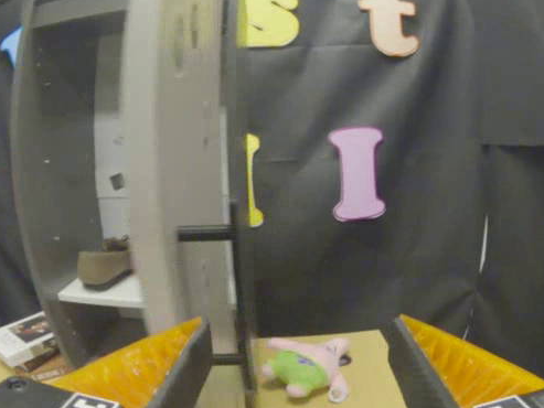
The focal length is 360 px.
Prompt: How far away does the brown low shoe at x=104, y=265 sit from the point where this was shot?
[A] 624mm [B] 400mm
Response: [A] 624mm

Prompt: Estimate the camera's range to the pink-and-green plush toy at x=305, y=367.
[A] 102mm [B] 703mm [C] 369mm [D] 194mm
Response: [B] 703mm

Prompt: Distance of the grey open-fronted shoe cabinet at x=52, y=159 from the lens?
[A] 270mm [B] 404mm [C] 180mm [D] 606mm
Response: [D] 606mm

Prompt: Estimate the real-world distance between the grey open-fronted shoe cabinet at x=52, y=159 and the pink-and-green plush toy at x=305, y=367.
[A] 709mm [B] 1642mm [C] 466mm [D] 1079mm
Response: [A] 709mm

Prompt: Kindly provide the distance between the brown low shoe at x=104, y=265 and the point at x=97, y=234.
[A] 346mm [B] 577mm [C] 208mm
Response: [C] 208mm

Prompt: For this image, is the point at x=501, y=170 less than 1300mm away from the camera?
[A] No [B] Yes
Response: [B] Yes

